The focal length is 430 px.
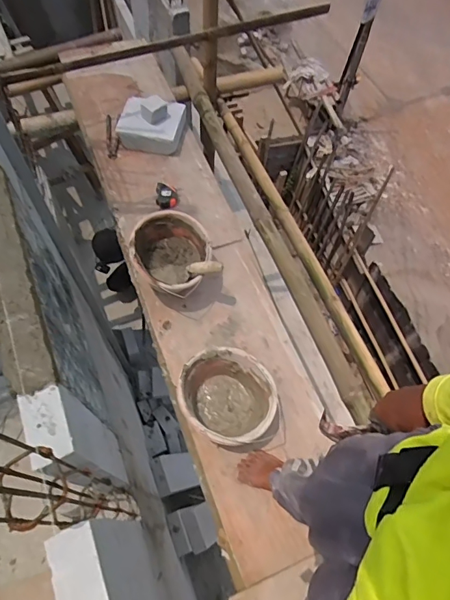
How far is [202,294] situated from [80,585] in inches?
34.42

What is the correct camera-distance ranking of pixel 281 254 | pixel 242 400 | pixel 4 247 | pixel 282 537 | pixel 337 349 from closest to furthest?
pixel 4 247, pixel 282 537, pixel 242 400, pixel 337 349, pixel 281 254

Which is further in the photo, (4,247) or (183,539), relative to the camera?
(183,539)

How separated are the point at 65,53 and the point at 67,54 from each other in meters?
0.011

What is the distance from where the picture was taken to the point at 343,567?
13.69 inches

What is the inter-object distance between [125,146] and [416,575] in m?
1.673

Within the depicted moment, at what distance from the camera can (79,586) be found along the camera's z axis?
66.6 cm

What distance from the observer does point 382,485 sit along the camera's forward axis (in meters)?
0.357

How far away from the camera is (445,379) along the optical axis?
47.9 cm

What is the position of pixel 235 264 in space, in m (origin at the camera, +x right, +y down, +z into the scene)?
(0.034, -0.118, 1.438)

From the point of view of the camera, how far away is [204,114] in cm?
182.5

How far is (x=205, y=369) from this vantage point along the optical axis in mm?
1184

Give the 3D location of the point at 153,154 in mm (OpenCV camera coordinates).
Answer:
(-278, -562, 1668)

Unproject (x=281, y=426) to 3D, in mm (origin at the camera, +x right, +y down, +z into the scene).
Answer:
(158, 351, 1197)

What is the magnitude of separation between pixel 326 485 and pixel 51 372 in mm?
564

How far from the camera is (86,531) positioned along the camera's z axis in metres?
0.697

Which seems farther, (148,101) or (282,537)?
(148,101)

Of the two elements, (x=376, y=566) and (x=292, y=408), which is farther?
(x=292, y=408)

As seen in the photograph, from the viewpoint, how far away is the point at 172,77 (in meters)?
1.993

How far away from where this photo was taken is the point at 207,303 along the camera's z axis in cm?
138.5

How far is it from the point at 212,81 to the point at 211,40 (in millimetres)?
216

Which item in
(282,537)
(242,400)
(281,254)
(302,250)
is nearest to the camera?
(282,537)

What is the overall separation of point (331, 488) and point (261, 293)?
0.974 m
